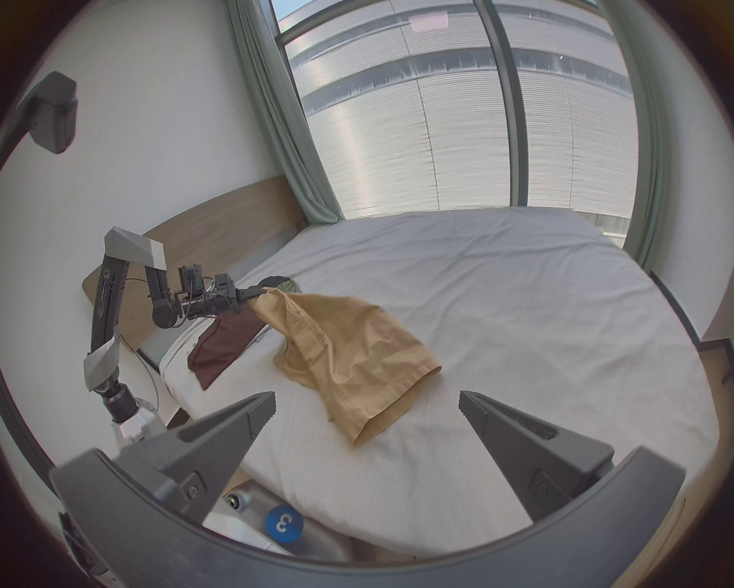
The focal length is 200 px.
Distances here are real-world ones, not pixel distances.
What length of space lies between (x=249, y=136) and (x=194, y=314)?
1.460 meters

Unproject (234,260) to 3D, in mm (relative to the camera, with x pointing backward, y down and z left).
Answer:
(-1044, -203, 787)

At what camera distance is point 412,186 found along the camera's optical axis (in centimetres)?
126.1

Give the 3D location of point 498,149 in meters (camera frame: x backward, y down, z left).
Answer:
(-0.940, -0.926, -0.846)

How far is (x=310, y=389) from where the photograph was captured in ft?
1.321

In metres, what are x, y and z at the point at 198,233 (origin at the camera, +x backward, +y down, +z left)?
(-0.833, -0.321, 0.895)

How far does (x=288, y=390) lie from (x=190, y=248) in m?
0.943

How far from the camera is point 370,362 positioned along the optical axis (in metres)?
0.348

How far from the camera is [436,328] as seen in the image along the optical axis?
0.444 m

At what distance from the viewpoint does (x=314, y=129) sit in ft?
3.839

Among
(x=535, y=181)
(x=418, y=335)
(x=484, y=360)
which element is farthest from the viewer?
(x=535, y=181)

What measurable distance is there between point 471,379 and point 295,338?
380mm

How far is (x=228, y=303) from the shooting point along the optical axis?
0.401m

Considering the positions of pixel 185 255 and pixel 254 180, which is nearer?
pixel 185 255

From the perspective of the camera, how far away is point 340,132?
1.145 m

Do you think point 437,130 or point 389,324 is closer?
point 389,324

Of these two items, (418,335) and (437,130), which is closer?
(418,335)

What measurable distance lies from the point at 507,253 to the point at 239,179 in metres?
1.549

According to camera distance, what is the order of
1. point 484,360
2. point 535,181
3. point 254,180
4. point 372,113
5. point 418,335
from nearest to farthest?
1. point 484,360
2. point 418,335
3. point 535,181
4. point 372,113
5. point 254,180

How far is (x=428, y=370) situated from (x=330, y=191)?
4.678 ft

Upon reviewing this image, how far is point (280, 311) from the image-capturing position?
47.0 centimetres

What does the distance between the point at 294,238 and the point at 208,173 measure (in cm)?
73.0

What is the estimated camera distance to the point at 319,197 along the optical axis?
139.1 cm
